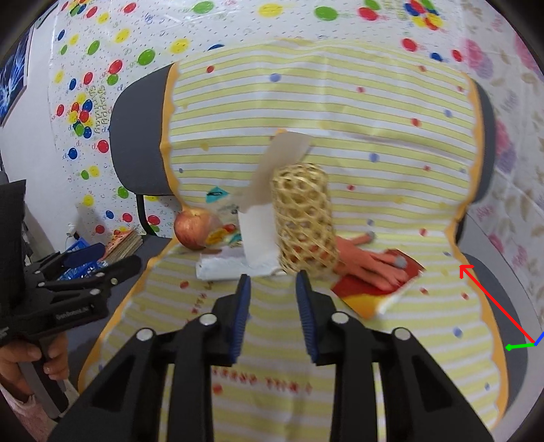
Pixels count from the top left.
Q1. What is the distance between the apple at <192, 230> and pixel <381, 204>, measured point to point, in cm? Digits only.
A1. 32.1

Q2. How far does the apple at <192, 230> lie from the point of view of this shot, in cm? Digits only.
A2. 33.3

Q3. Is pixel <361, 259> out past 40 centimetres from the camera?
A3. no

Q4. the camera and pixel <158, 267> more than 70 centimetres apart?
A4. no

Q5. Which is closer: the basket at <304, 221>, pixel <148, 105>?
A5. basket at <304, 221>

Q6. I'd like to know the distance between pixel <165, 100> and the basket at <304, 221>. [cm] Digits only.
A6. 33.4

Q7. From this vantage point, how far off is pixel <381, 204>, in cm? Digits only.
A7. 31.9

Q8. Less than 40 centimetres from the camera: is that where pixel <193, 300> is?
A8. yes

